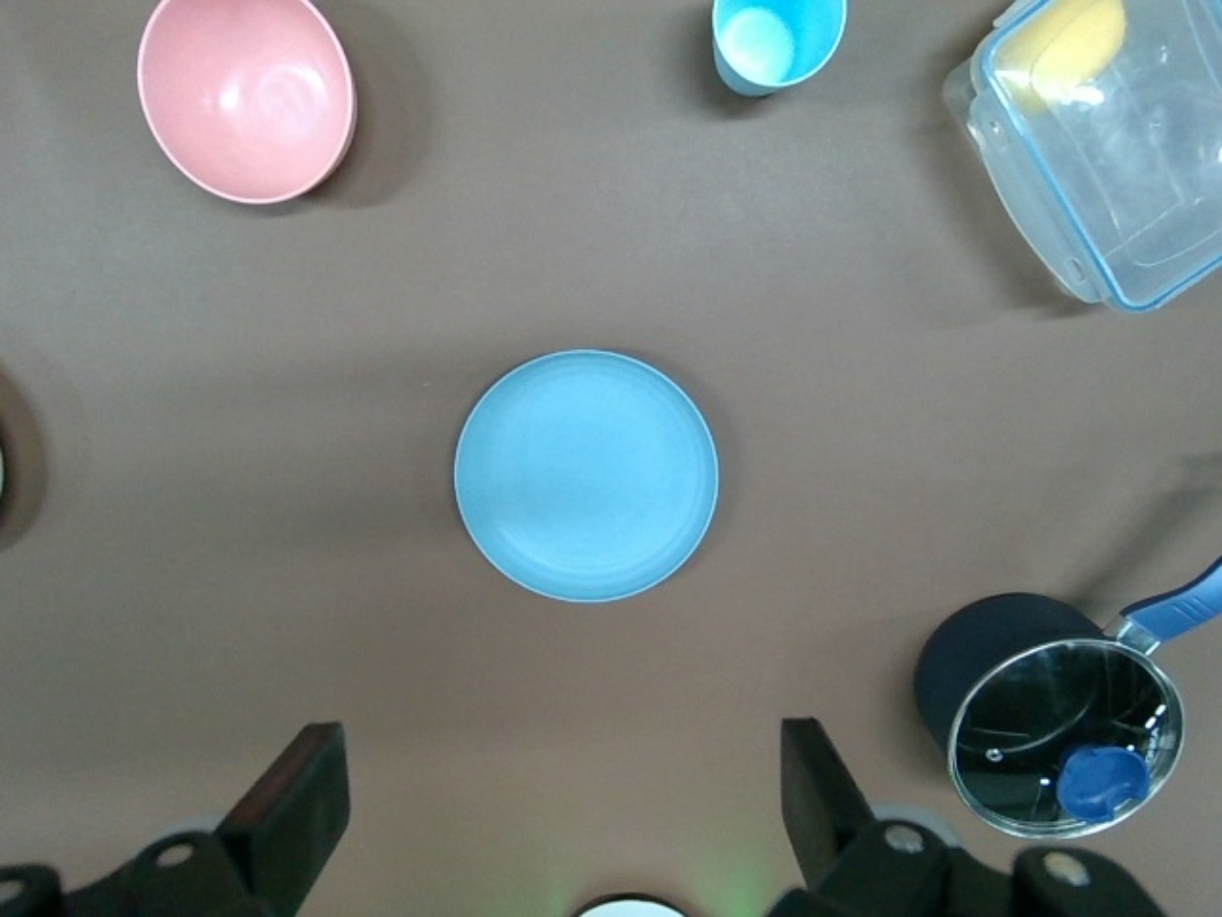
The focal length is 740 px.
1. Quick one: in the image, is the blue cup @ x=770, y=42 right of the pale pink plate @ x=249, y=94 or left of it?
Right
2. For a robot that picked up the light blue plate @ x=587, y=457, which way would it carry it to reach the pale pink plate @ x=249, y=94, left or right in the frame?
Left
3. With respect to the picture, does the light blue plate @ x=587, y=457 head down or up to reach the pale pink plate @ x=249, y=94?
Up
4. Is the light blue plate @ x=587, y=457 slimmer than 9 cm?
No
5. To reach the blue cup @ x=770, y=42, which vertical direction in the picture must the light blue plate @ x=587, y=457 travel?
Up
